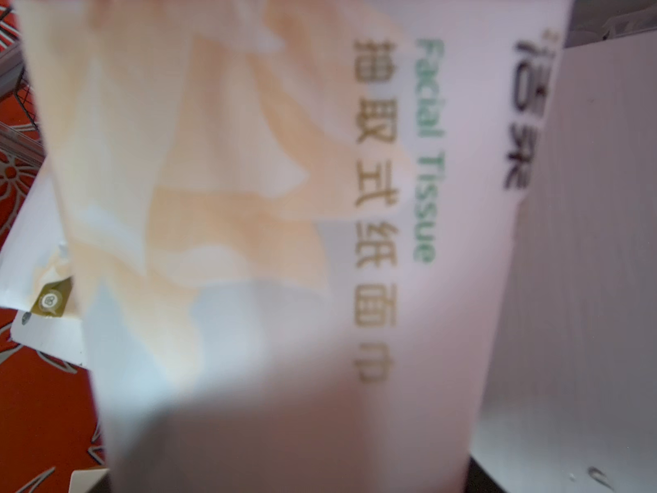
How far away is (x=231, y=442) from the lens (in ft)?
0.169

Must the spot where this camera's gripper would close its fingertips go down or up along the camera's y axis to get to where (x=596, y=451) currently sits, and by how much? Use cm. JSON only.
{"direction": "down", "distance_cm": 1.8}

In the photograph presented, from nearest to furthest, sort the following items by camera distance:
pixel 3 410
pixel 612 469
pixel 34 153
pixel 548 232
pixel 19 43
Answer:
pixel 612 469 < pixel 548 232 < pixel 19 43 < pixel 3 410 < pixel 34 153

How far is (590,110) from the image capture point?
5.42 inches

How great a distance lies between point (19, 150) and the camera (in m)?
0.491

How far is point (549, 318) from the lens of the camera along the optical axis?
121 millimetres

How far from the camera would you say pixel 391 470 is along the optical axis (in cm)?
5.5

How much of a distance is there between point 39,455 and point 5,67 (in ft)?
2.114

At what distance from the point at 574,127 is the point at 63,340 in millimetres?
352

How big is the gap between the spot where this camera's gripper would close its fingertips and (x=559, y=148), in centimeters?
15.3

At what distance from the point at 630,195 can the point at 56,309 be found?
0.284 metres

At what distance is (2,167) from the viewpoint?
47.6cm

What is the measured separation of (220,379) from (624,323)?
143 mm

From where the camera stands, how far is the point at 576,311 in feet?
0.390

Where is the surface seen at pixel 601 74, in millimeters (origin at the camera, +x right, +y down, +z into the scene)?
(127, -75, 140)

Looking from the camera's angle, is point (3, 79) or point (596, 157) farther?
point (3, 79)

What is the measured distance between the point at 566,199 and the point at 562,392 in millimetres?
75

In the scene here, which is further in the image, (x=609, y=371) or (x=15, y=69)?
(x=15, y=69)

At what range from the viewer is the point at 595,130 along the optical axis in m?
0.135

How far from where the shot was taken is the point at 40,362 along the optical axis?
1.679 ft

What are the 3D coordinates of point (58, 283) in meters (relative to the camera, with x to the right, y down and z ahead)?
(-0.157, 0.020, 0.146)

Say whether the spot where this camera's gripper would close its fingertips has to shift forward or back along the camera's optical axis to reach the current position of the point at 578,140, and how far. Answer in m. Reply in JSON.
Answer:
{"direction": "forward", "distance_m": 0.041}

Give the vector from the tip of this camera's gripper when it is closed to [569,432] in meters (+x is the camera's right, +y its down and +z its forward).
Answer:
(0.095, 0.014, 0.014)

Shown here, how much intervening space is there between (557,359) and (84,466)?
86.4 centimetres

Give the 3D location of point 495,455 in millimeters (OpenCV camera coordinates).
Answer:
(63, 75, 114)

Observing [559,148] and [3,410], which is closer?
[559,148]

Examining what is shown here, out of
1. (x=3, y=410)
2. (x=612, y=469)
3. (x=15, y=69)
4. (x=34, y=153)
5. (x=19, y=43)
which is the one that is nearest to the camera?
(x=612, y=469)
